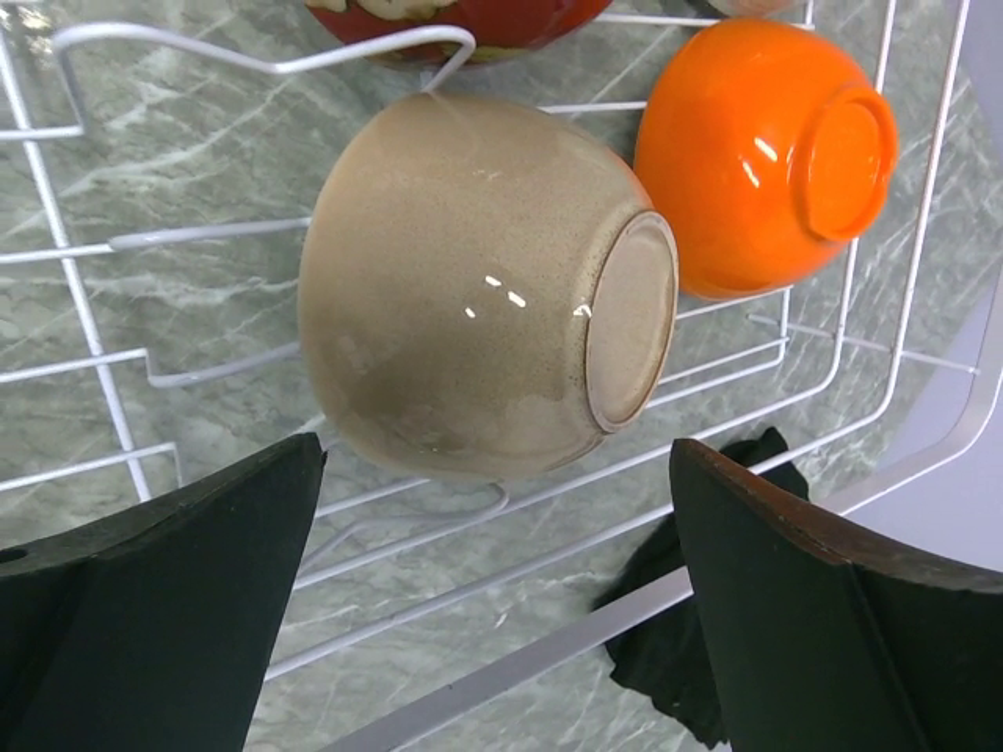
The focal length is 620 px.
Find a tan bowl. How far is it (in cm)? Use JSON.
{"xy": [489, 267], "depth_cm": 13.6}
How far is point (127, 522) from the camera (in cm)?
9.1
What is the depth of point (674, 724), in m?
0.44
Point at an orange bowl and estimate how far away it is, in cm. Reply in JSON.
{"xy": [768, 141], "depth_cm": 21.7}
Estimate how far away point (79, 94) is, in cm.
16.6
